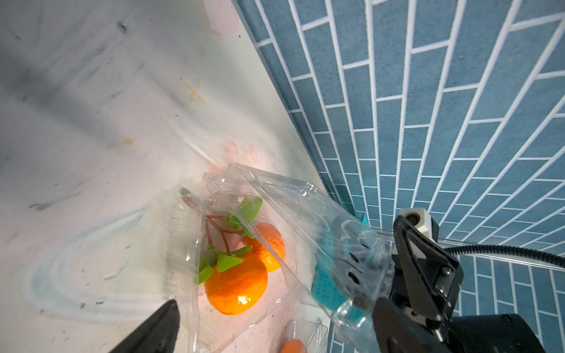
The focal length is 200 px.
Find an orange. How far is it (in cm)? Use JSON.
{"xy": [236, 287], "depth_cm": 17.7}
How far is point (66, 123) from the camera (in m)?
0.119
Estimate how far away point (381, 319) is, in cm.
8.6
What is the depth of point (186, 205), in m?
0.191
